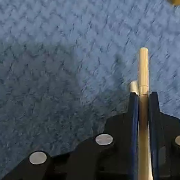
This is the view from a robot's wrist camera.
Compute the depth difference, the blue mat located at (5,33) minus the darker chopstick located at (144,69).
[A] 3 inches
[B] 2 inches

[B]

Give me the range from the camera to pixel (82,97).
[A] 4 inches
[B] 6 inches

[B]

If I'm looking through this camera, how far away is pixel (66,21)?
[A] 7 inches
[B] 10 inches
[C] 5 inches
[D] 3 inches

[A]

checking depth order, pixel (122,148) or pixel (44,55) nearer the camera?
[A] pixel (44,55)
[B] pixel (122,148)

[B]

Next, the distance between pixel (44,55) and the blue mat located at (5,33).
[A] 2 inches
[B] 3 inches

[A]

